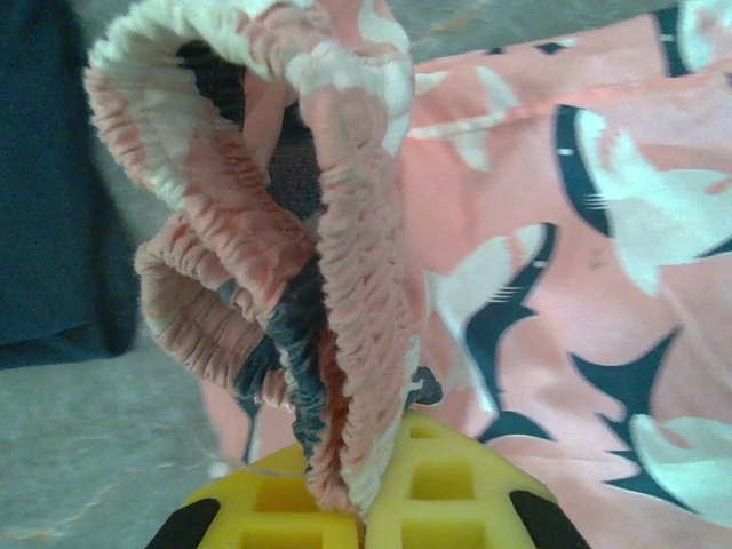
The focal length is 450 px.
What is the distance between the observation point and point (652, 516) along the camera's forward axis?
239 mm

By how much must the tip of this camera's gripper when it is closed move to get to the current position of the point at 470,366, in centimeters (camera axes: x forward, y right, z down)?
(16.0, 6.1, 1.7)

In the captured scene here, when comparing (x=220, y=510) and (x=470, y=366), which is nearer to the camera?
(x=220, y=510)

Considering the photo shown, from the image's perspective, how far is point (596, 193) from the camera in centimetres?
23.8

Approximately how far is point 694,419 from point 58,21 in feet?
1.528

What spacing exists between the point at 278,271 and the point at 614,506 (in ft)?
0.880

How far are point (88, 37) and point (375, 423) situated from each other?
1.247ft

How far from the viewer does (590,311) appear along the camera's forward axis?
24.3 centimetres

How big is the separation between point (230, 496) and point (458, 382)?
0.682 ft

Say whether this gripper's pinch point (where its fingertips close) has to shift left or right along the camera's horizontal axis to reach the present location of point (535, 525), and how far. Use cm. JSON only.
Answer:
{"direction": "right", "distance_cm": 2.0}

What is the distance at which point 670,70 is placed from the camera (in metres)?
0.227

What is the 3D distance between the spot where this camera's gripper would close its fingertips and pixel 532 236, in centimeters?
19.4

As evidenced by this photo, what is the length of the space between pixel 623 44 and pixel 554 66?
3.6cm

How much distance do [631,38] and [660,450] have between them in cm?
21.8

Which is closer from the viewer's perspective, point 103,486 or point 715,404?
point 715,404

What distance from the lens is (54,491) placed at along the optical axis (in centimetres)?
33.2

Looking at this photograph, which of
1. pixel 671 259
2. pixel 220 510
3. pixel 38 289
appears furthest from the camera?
pixel 38 289

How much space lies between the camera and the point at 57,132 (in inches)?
11.84

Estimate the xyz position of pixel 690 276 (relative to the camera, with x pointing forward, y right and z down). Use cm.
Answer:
(23.5, 17.4, 0.0)

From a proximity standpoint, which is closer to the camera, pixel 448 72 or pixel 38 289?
pixel 448 72

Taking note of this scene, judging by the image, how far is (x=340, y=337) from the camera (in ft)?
0.195

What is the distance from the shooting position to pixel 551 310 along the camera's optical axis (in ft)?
0.816

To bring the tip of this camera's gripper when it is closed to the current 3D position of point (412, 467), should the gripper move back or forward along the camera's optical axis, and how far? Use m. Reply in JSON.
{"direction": "back", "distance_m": 0.022}

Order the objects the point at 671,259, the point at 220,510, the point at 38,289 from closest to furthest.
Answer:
the point at 220,510, the point at 671,259, the point at 38,289

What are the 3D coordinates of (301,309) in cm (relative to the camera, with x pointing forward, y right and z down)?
(6.1, -0.8, 0.5)

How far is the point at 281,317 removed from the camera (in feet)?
0.195

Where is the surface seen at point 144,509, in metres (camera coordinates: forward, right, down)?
(0.315, -0.153, 0.166)
